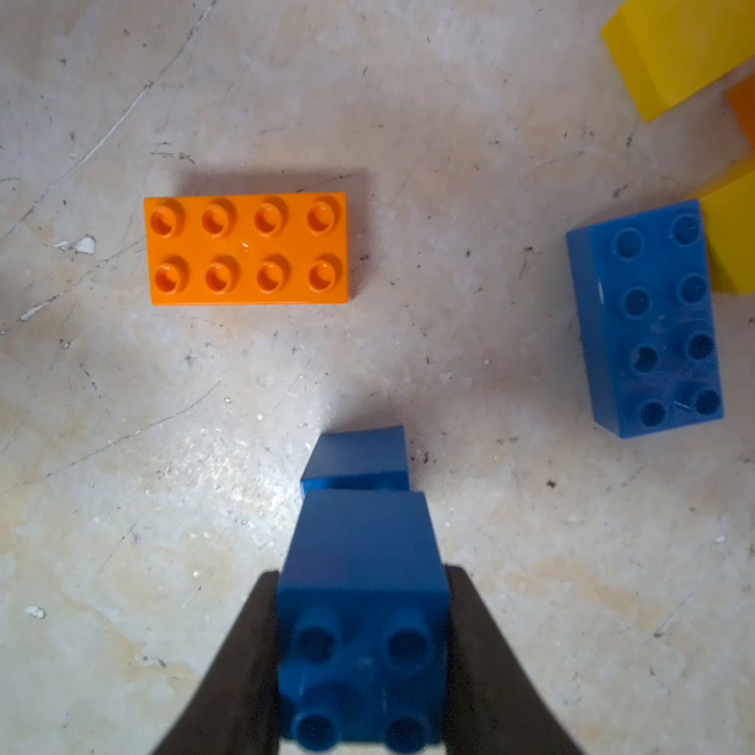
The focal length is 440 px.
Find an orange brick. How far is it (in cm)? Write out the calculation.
Pixel: (242, 247)
Edge pixels: (147, 250), (347, 248)
Size in the image = sqrt((347 - 147)**2 + (250 - 248)**2) = 200 px
Real size ~ 6.5 cm
Distance from the camera = focal length * real size / size in the image = 440 * 6.5 / 200 = 14.3 cm
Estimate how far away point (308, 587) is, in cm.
7.8
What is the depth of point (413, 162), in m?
0.152
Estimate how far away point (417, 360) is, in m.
0.161
